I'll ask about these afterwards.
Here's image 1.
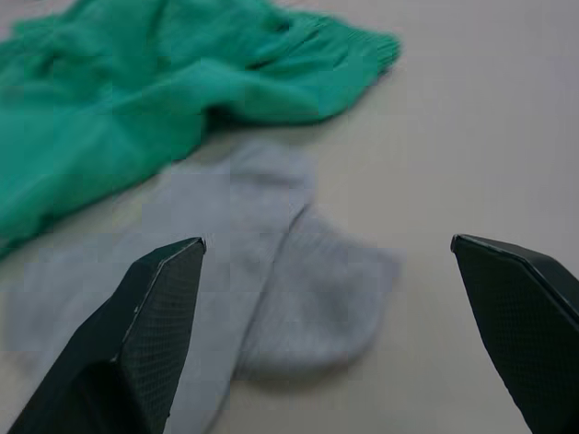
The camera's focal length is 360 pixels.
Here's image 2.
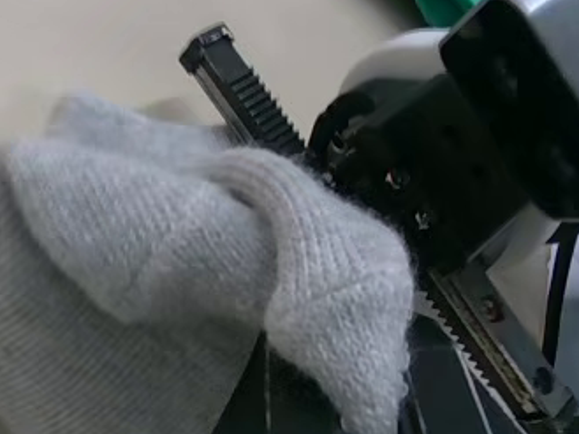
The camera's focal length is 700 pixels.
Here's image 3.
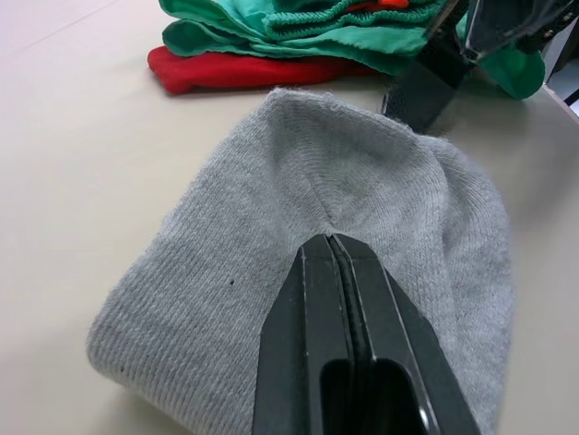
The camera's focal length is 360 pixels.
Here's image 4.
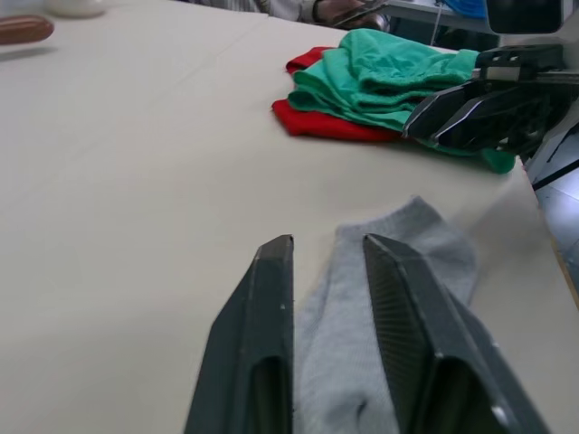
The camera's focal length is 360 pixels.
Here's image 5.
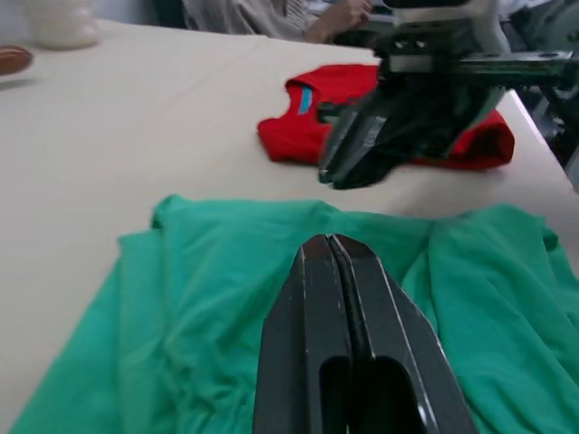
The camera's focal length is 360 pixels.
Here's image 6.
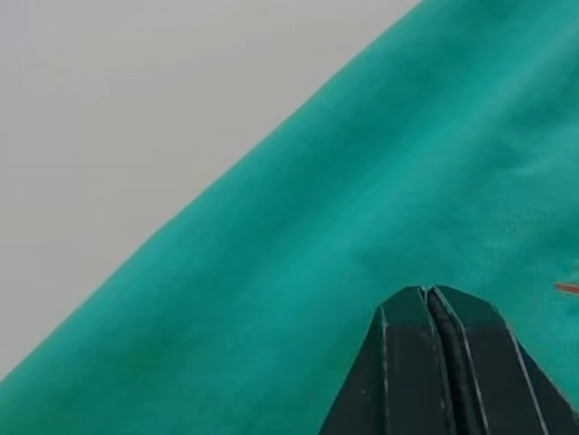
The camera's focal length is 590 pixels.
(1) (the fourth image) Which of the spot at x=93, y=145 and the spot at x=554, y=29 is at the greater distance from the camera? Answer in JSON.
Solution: {"estimate": "spot at x=93, y=145"}
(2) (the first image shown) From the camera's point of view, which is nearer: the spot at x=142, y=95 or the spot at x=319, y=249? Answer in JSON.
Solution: {"estimate": "spot at x=319, y=249"}
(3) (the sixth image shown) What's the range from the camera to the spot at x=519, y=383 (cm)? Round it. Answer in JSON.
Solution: {"estimate_cm": 6}
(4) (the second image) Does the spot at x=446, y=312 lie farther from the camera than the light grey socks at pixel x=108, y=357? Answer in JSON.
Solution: {"estimate": true}
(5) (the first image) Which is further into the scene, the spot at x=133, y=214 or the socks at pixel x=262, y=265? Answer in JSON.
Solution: {"estimate": "spot at x=133, y=214"}
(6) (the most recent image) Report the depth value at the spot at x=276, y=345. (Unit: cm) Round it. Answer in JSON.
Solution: {"estimate_cm": 9}
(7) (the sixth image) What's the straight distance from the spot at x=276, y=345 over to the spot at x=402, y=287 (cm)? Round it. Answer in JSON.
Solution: {"estimate_cm": 2}
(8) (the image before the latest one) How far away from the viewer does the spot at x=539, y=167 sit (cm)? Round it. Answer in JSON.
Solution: {"estimate_cm": 35}
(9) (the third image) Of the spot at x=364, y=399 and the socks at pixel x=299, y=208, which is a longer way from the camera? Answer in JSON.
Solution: {"estimate": "socks at pixel x=299, y=208"}
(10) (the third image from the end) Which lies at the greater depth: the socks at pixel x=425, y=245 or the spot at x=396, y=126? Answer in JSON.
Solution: {"estimate": "spot at x=396, y=126"}
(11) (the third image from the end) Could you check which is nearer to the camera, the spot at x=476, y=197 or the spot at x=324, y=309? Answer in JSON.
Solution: {"estimate": "spot at x=324, y=309"}
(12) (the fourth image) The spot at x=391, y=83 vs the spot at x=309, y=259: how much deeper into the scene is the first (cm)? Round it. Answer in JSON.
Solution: {"estimate_cm": 16}
